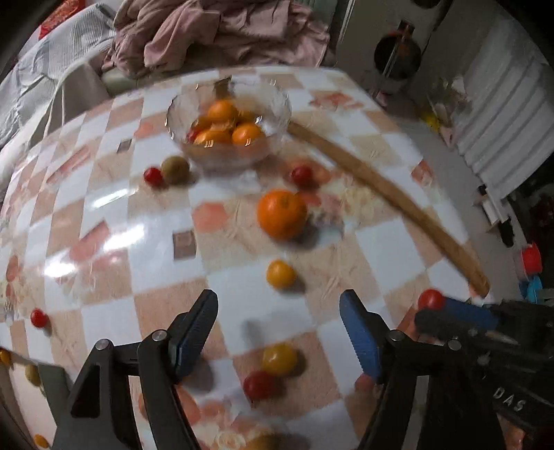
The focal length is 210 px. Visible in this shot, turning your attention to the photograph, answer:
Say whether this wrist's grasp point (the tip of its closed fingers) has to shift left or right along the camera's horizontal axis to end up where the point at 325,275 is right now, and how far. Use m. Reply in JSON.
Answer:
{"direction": "right", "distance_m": 0.037}

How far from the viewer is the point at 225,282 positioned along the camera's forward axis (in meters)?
0.153

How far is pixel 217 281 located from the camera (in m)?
0.153

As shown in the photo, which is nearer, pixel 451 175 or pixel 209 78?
pixel 209 78

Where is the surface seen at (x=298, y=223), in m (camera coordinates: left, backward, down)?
(-0.014, -0.156, -0.009)

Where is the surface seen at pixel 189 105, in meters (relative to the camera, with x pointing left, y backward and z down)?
(0.098, -0.188, -0.144)

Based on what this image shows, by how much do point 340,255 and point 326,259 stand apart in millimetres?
14

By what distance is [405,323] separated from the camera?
15.4cm

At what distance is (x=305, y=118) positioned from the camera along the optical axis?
0.830ft

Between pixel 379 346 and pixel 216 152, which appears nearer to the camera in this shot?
pixel 379 346

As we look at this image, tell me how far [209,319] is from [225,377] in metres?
0.062

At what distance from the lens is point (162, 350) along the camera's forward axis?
64mm

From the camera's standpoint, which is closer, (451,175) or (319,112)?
(319,112)

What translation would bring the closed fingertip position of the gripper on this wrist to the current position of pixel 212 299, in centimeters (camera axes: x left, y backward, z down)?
(3.5, 2.5, -0.1)

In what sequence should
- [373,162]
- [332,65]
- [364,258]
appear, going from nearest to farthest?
[364,258]
[373,162]
[332,65]

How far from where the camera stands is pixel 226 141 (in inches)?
7.04

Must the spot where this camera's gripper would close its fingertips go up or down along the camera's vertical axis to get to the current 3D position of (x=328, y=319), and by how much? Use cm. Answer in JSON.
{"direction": "down", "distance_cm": 2.8}

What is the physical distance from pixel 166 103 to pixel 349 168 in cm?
27.6

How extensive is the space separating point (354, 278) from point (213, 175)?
158mm

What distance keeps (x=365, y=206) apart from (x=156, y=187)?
20.7 centimetres

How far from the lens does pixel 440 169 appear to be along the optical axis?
117.3 centimetres

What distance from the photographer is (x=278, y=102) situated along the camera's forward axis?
0.198 m

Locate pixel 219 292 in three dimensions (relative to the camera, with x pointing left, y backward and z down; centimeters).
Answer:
(4.4, -15.0, 4.1)

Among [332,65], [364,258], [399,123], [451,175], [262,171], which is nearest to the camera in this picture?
[364,258]

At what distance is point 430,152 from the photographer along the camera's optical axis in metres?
1.239

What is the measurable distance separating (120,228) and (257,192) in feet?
0.443

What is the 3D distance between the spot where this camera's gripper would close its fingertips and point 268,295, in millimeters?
26
